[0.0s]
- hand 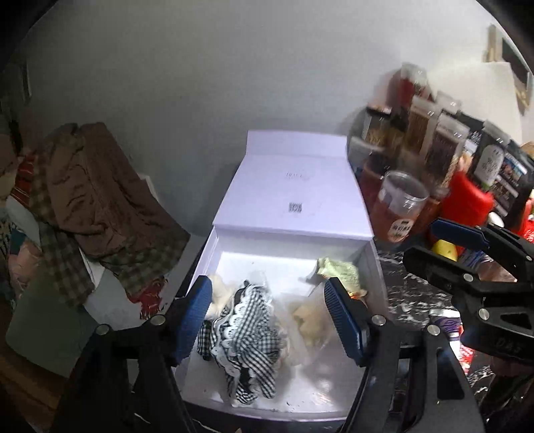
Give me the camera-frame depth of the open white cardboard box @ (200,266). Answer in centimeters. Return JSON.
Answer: {"value_cm": 23.5}
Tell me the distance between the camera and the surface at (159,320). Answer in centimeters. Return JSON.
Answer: {"value_cm": 7.2}
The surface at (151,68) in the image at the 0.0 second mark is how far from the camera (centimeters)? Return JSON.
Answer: {"value_cm": 37.8}
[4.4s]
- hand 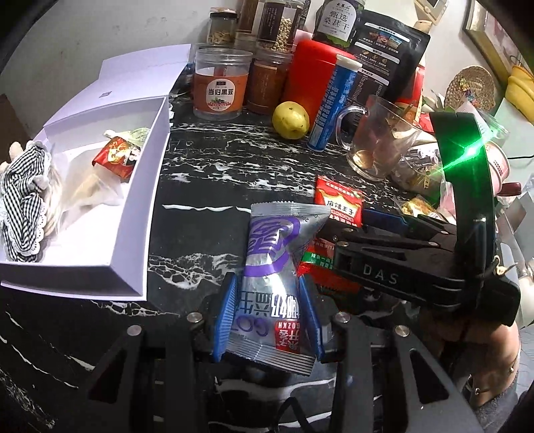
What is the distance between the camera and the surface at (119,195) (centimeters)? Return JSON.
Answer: {"value_cm": 16.4}
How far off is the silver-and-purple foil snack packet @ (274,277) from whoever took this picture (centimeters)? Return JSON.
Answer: {"value_cm": 9.8}
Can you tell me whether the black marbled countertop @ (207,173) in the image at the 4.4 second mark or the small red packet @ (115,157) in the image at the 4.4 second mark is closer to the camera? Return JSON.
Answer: {"value": "small red packet"}
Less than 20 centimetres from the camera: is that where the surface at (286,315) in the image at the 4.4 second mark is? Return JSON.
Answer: {"value": true}
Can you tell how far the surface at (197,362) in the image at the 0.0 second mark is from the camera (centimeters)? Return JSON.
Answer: {"value_cm": 19.1}
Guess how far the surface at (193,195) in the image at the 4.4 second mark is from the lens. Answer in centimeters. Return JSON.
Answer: {"value_cm": 18.6}
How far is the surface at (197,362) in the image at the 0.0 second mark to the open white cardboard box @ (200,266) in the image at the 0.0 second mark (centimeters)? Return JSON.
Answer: {"value_cm": 11.9}
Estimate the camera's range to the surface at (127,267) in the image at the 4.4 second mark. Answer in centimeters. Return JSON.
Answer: {"value_cm": 10.2}
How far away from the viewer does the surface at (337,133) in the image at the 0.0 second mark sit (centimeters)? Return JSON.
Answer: {"value_cm": 42.6}
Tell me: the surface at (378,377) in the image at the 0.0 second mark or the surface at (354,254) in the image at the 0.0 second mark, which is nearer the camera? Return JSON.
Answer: {"value": "surface at (378,377) in the image at the 0.0 second mark"}
